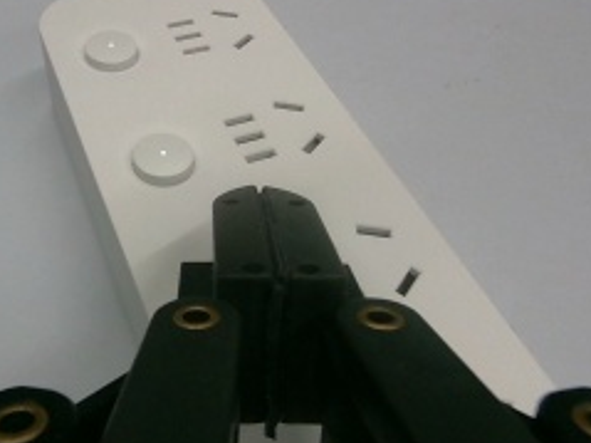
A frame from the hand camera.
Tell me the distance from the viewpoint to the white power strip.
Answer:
141 millimetres
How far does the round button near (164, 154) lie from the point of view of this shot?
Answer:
129 millimetres
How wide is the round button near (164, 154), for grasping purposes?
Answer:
15 millimetres
